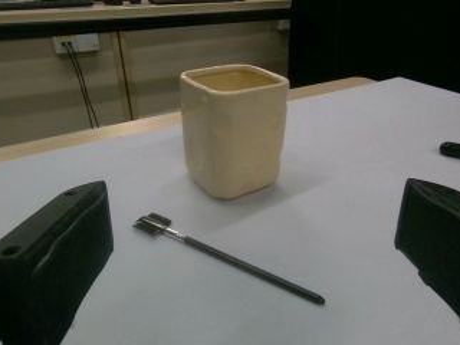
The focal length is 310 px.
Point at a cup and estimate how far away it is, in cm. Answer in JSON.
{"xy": [236, 130], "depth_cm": 25.8}
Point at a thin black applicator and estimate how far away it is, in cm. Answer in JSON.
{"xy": [227, 260], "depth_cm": 23.9}
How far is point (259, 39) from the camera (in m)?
1.73
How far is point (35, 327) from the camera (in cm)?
6.1
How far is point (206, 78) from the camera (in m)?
0.31
